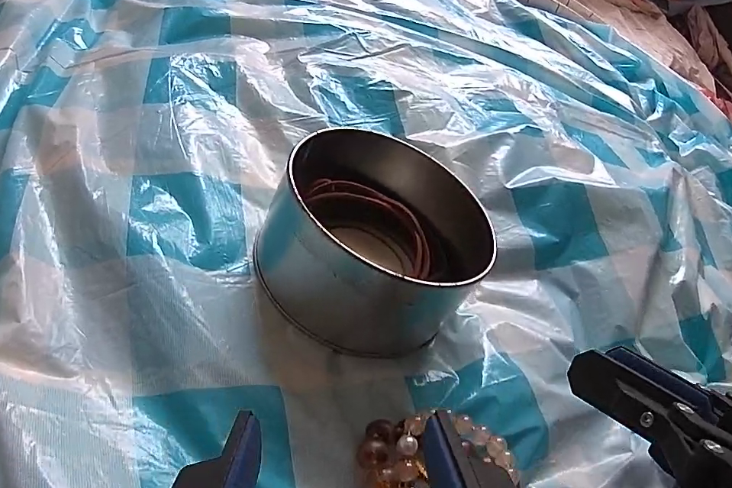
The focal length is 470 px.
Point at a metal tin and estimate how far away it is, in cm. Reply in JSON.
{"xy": [356, 302], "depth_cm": 17.7}
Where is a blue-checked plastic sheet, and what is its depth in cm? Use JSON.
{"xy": [0, 309], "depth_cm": 14.5}
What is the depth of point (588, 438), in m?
0.196
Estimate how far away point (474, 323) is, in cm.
22.8
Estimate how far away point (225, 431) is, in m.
0.156
